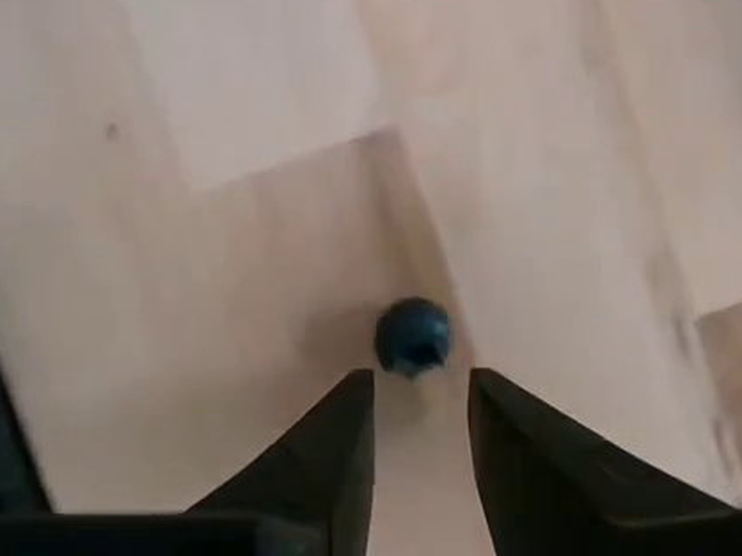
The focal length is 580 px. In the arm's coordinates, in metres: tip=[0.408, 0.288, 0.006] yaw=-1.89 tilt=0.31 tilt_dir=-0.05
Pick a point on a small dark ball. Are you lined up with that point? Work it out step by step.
Small dark ball: at (416, 331)
Where the gripper would land: (429, 387)
Gap right in the image ≈ -0.003 m
Gap up in the image ≈ 0.012 m
Image right, in the arm's axes = (cos(yaw), sin(yaw)) = (cos(-1.89), sin(-1.89)) = (-0.314, -0.949)
Image up, in the arm's axes = (-sin(yaw), cos(yaw)) = (0.949, -0.314)
Move = gap right × image right + gap up × image up = -0.003 × (-0.314, -0.949) + 0.012 × (0.949, -0.314) = (0.012, -0.001) m
Target = tip + move = (0.408, 0.288) + (0.012, -0.001) = (0.420, 0.287) m
Distance to move = √(0.012² + (-0.001)²) = 0.012 m
Lined up (within 0.02 m)? 0.012 < 0.02, so yes
